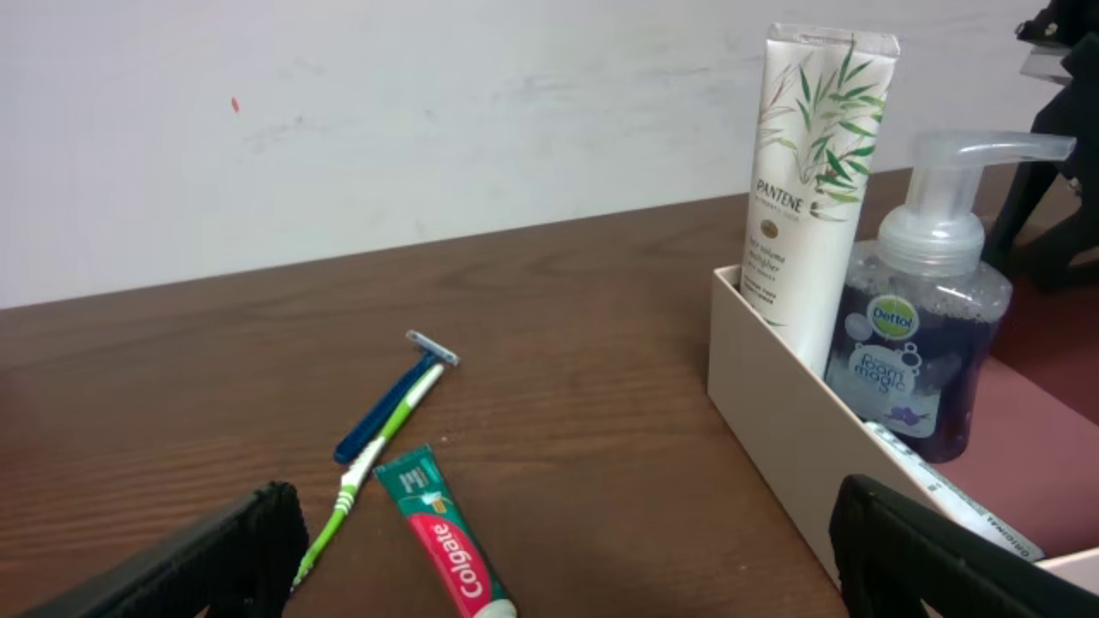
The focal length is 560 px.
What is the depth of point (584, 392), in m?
0.379
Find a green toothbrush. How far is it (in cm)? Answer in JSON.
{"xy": [356, 472], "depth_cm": 32.2}
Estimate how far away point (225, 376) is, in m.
0.439
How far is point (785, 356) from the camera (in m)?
0.247
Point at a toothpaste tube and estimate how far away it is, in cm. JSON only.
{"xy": [409, 478], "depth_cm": 31.3}
